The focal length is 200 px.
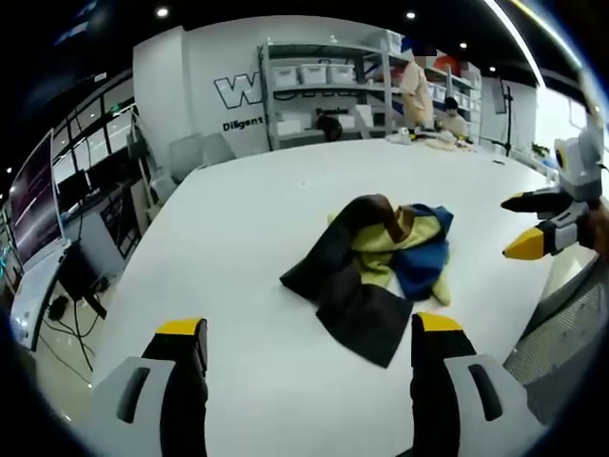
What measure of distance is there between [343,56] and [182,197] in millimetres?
2893

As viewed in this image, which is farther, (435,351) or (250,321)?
(250,321)

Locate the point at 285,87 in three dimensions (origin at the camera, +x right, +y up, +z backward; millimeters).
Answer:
(-234, 1443, -1692)

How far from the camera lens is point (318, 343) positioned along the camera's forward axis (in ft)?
0.616

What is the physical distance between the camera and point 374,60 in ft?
7.164

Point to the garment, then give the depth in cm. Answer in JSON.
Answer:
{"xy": [381, 276], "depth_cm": 25.3}

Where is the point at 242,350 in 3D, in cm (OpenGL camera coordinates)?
(-7.3, -13.4, -18.3)

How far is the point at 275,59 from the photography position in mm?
1913

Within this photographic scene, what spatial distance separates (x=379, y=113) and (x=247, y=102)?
1816 mm

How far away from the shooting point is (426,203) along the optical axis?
414 mm

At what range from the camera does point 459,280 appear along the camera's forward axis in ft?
0.727

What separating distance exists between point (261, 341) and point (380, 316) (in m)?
0.131

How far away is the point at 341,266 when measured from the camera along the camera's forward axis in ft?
0.745

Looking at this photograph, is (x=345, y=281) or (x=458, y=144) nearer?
(x=345, y=281)

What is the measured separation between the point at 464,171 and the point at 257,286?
2.743 ft

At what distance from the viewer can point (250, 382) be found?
0.151m

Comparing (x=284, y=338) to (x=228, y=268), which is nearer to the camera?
(x=284, y=338)

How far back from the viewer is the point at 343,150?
900 millimetres

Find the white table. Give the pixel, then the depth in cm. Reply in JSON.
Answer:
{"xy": [238, 238], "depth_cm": 36.5}
